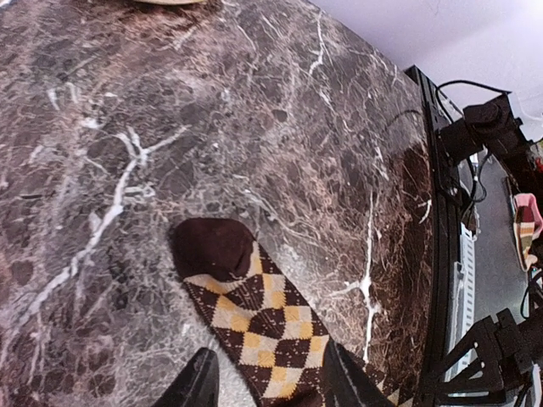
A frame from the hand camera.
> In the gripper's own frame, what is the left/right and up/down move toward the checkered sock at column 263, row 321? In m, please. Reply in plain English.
Shift 0.003 m to the left and 0.060 m down.
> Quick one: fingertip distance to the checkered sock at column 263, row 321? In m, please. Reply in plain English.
0.095 m, roughly.
